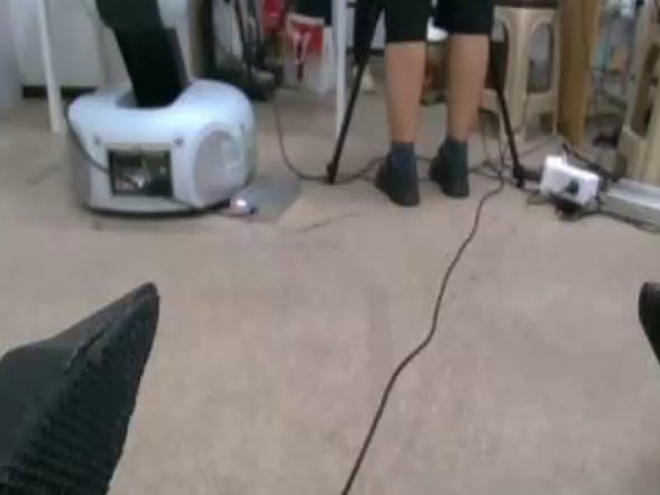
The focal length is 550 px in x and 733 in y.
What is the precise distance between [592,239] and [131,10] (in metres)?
1.308

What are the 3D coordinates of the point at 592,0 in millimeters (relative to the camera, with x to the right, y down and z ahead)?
(1097, -772, 2275)

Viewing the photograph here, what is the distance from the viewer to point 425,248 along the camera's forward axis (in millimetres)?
1413

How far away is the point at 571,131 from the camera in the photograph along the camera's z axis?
7.957 ft

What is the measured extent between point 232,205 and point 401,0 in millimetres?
658

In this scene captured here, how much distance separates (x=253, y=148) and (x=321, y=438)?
1.052 meters

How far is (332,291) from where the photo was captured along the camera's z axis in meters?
1.220

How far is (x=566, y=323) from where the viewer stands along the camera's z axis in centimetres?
112.9

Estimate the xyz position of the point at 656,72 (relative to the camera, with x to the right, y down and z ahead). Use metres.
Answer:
(1.110, -0.446, 1.828)

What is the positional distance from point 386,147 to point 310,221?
2.313 feet

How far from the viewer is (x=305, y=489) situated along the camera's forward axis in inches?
29.52

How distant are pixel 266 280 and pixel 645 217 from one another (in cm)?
114.5

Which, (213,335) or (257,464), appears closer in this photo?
(257,464)

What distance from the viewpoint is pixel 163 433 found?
0.834 m

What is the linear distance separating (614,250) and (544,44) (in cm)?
134.9

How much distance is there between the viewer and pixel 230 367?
0.982 metres

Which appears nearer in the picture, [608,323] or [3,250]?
[608,323]

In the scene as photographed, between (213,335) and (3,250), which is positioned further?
(3,250)

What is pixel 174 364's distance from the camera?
0.989m

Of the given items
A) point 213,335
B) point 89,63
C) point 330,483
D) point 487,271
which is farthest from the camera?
point 89,63

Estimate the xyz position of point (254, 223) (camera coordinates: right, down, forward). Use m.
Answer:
(-0.206, -0.047, 1.514)

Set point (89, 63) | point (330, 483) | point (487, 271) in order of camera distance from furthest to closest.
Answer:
point (89, 63), point (487, 271), point (330, 483)

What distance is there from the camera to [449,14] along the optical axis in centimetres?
165.0
